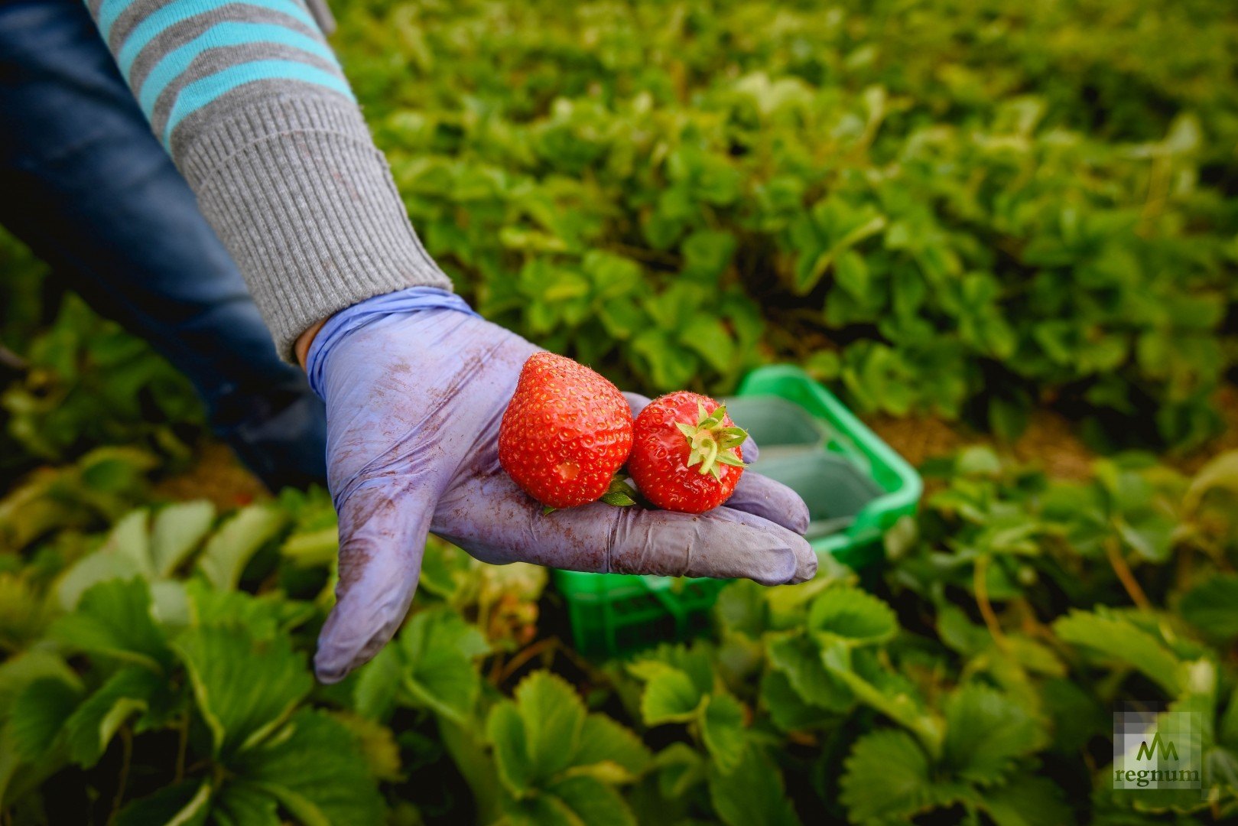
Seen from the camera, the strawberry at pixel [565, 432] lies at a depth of 23.5 centimetres.
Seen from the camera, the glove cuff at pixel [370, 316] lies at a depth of 28.8 centimetres.
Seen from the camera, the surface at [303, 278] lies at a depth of 28.9 centimetres.
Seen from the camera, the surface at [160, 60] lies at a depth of 29.2 centimetres.
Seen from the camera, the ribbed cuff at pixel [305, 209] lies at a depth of 29.1 centimetres.
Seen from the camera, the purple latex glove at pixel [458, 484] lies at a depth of 27.1 centimetres.
